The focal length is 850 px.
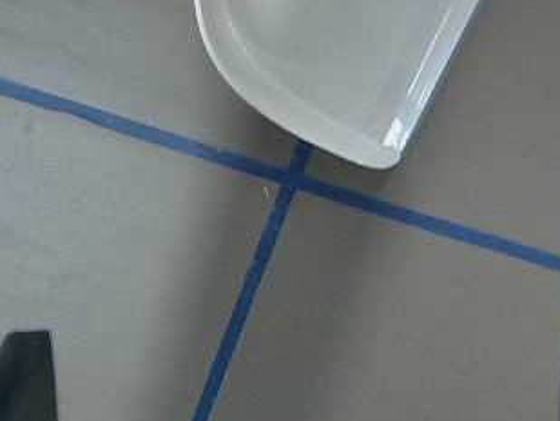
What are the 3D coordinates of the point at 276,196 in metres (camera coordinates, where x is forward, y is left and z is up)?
(0.514, 0.002, 0.008)

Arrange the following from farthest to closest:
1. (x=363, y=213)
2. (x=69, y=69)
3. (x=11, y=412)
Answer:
1. (x=363, y=213)
2. (x=69, y=69)
3. (x=11, y=412)

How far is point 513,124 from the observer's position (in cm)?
50.5

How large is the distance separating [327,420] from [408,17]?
0.266 metres

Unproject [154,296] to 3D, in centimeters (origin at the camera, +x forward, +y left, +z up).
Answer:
(53.3, 7.8, -5.3)

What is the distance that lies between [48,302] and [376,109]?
235 mm

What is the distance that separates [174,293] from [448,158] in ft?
0.613

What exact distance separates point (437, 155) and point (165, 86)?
16.7 cm

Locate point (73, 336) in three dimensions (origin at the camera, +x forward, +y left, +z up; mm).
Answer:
(540, 130, -79)

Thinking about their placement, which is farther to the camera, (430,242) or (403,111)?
(430,242)

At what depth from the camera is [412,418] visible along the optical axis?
1.882 feet

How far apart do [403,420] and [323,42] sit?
257mm

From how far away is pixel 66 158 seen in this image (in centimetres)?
49.9

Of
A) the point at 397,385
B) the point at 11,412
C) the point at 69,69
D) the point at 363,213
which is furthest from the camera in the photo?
the point at 397,385

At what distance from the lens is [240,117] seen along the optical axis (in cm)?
49.5

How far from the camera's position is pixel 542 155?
1.683 feet

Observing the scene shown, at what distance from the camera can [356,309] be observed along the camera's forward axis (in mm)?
543

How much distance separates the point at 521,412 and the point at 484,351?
5.3 centimetres

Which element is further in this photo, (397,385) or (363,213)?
(397,385)

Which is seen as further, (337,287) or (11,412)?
(337,287)

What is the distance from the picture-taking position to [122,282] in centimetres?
52.9

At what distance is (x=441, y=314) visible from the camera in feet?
1.797

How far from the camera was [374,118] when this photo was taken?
495 mm
